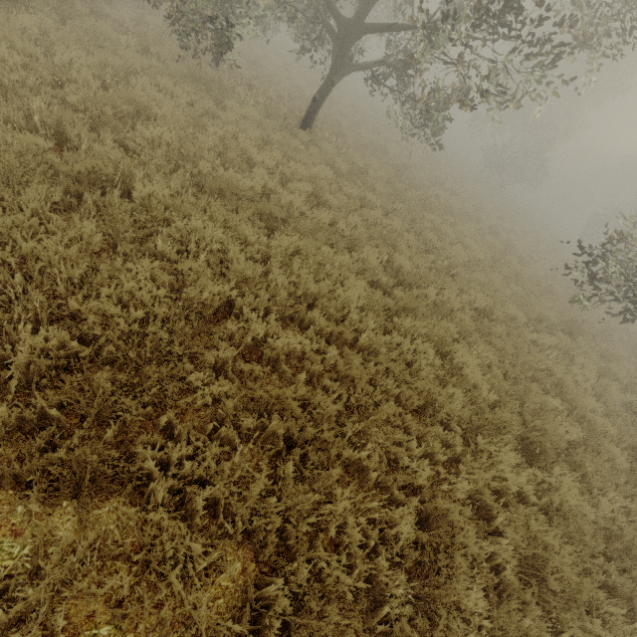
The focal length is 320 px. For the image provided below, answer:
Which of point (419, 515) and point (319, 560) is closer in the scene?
point (319, 560)

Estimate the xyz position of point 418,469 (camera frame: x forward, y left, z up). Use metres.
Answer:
(3.75, -1.18, -1.77)

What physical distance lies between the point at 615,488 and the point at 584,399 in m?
1.70

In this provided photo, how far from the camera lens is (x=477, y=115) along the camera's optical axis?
1312 inches

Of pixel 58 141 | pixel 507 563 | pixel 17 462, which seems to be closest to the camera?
pixel 17 462

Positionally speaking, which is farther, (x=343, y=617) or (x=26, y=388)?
(x=26, y=388)

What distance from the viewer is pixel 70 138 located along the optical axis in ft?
16.2

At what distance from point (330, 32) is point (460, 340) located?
10511mm

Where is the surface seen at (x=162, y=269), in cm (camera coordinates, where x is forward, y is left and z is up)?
(414, 203, 64)

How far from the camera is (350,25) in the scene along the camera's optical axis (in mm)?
9641

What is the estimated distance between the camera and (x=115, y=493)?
259 cm

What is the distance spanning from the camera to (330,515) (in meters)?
2.99

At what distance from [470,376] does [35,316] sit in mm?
5812

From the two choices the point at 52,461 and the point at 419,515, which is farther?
the point at 419,515

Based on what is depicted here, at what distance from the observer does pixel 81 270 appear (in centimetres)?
319

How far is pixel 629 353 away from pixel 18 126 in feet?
60.7

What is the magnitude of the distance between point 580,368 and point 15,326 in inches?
465

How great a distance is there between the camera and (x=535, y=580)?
3.71m

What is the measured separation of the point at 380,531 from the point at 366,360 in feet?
7.52

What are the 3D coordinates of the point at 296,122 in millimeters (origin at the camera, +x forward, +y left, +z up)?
(11484, 807, 7052)

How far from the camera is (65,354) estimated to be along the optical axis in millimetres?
2898

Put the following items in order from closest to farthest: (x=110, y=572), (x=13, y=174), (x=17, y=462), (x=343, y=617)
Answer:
1. (x=110, y=572)
2. (x=17, y=462)
3. (x=343, y=617)
4. (x=13, y=174)

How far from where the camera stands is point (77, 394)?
2.55 m
